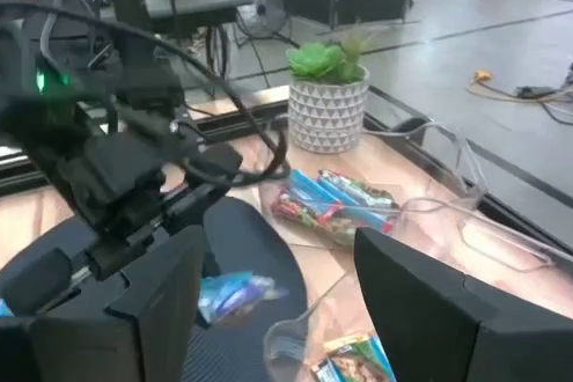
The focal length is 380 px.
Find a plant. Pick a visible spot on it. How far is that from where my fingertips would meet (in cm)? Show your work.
Where the fingertips would meet: pixel (280, 238), depth ≈ 10.9 cm
Plant: pixel (324, 61), depth ≈ 58.6 cm
Forward = object depth − fingertip depth = 58.6 − 10.9 = 47.7 cm
Right of the fingertips ≈ 11.6 cm
Down from the fingertips ≈ -19.6 cm
Total distance = √(forward² + right² + down²) = √(47.7² + 11.6² + (-19.6)²) = 52.9 cm
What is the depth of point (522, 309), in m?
0.06
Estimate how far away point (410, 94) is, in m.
2.99
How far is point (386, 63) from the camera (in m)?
3.54
